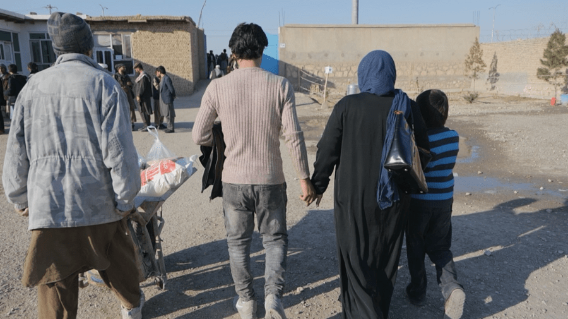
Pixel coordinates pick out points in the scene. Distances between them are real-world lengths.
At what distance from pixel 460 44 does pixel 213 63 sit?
1524cm

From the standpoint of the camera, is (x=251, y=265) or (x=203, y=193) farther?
(x=203, y=193)

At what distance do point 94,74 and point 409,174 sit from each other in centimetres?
182

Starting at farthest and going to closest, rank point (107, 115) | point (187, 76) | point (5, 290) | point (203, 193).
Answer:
point (187, 76) > point (203, 193) > point (5, 290) > point (107, 115)

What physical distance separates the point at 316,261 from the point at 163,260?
1.32 metres

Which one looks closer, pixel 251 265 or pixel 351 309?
pixel 351 309

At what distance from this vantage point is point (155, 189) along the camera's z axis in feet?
10.3

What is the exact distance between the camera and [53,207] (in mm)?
2238

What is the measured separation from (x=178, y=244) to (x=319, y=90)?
66.0 feet

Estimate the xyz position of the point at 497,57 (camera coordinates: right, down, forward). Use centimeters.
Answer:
(1229, -586, 2478)

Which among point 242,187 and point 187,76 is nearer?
point 242,187

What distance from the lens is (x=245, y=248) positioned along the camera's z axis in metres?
2.92

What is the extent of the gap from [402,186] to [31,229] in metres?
2.09

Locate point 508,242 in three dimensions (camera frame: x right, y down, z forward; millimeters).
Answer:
(2179, 807, 4160)

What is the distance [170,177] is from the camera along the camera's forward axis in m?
3.15

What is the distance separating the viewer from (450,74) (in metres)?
26.0

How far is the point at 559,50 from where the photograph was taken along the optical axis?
63.5ft

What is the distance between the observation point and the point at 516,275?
3.55 m

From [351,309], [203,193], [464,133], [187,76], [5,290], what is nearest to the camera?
[351,309]

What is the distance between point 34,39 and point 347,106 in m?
23.1

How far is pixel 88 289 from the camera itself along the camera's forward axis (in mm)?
3418

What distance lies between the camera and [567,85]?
19156mm

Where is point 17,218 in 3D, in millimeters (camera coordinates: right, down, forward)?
(-3082, 687, 4977)
